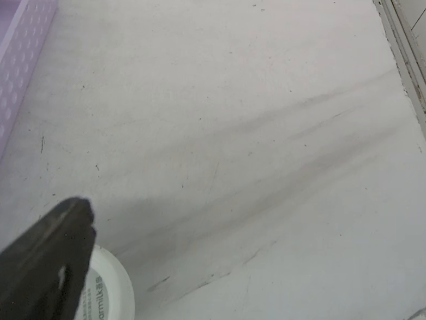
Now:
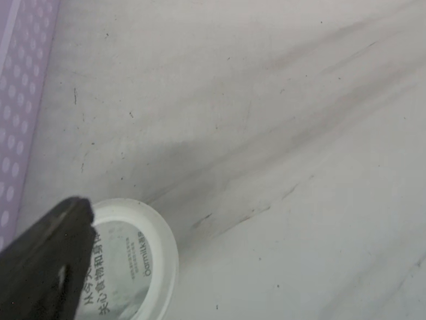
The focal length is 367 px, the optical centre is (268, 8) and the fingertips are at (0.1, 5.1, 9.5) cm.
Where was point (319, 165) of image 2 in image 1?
[283, 231]
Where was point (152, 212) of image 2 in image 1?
[114, 259]
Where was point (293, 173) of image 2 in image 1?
[256, 237]
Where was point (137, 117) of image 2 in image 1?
[103, 170]
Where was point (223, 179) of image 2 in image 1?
[185, 240]
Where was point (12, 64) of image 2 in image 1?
out of view
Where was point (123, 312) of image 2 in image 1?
out of view
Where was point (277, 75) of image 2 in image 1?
[246, 138]
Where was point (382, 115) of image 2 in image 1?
[345, 184]
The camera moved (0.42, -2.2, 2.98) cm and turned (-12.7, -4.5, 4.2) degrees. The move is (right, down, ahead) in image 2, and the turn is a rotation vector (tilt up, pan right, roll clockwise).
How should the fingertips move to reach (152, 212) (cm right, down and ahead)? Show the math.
In image 1: (114, 259)
Lens distortion: small
With the camera's turn undone = (114, 259) rotated by (12.7, 4.5, -4.2) degrees = (175, 157)
Disparity in y = 157 − 212 = -55 px
Pixels from centre = 157 − 8 = 149 px
Depth = (focal length × move down − pixels from centre × move ahead) ÷ disparity = (367 × (-2.2) − 149 × 2.98) ÷ (-55) = (-807.4 − 444.02) ÷ (-55) = -1251.42 ÷ (-55) = 22.8 cm
Right of the camera ≈ -7.2 cm
Down from the camera ≈ 11.9 cm
Offset = (right, down, depth) − fingertips = (-7.2, 11.9, 22.8) − (0.1, 5.1, 9.5) = (-7.3, 6.8, 13.3) cm
If I closed now, would that point be between the fingertips? no
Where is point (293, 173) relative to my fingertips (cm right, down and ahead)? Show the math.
In image 1: (256, 237)
Lens distortion: small, but non-square pixels can throw off triangulation
Depth by eye ≈ 30.5 cm
Right of the camera ≈ 2.1 cm
Down from the camera ≈ 12.8 cm
Offset = (right, down, depth) − fingertips = (2.1, 12.8, 30.5) − (0.1, 5.1, 9.5) = (2.0, 7.7, 21.0) cm
If I closed now, would that point be between the fingertips? no
